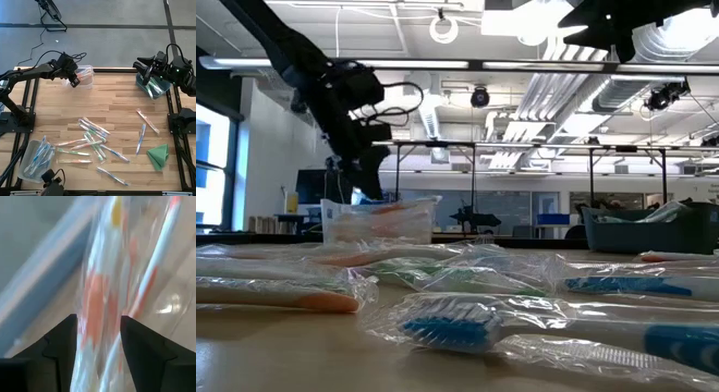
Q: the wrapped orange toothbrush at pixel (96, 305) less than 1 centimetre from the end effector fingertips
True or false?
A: False
